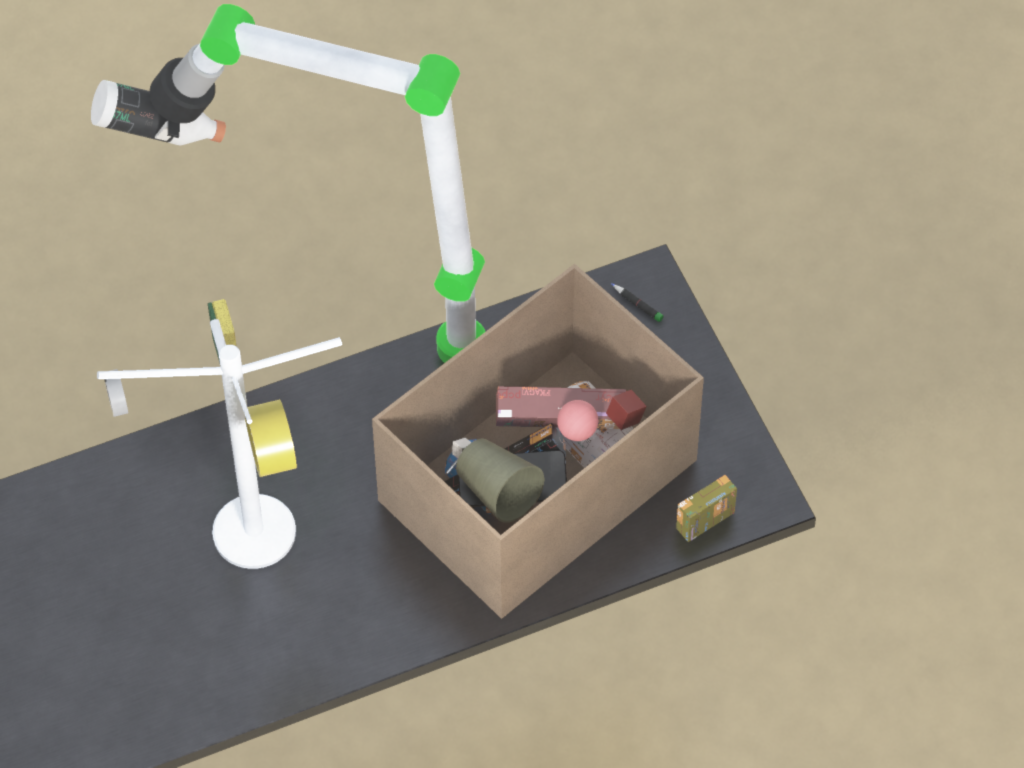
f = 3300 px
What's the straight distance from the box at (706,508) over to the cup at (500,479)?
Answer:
0.33 m
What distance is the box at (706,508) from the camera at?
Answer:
4.61 m
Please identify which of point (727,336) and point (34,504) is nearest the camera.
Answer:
Point (34,504)
